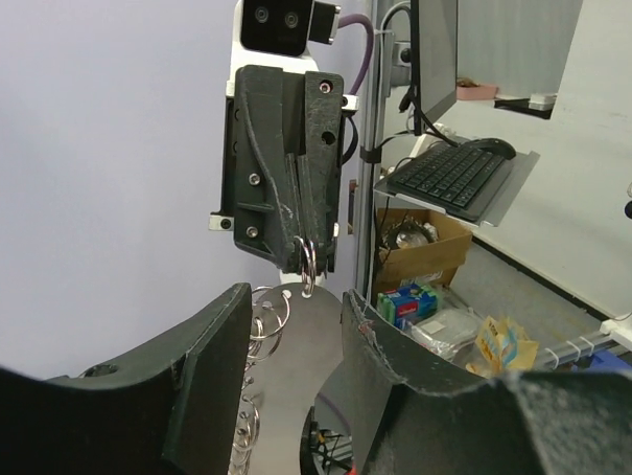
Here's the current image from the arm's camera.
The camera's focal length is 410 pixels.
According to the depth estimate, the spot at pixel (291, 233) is 18.0 cm from the camera.
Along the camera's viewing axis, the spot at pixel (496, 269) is 281.7 cm out.
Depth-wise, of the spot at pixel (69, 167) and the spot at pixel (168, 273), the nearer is the spot at pixel (69, 167).
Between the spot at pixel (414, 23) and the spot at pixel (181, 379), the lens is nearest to the spot at pixel (181, 379).
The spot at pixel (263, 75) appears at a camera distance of 22.9 cm.
